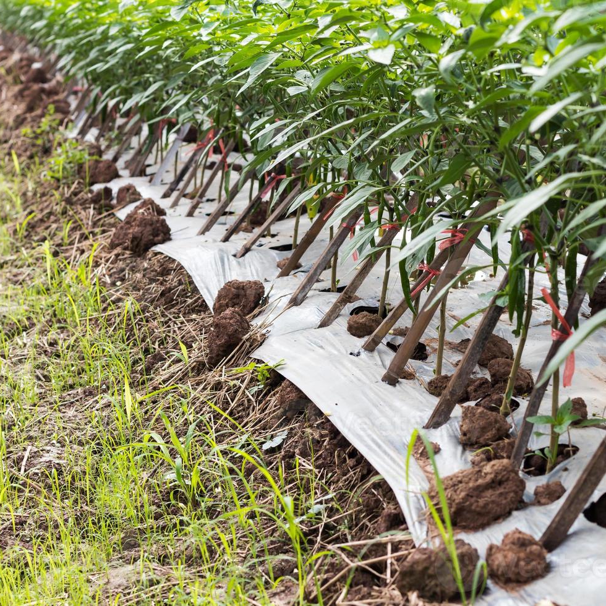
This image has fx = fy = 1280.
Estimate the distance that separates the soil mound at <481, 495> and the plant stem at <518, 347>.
27 cm
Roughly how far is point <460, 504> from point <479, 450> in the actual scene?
13 cm
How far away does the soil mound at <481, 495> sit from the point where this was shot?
159 cm
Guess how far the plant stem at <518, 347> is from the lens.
177 cm
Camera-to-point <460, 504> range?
158 cm
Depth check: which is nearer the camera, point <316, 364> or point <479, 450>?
point <479, 450>
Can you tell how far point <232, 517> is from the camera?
179 cm
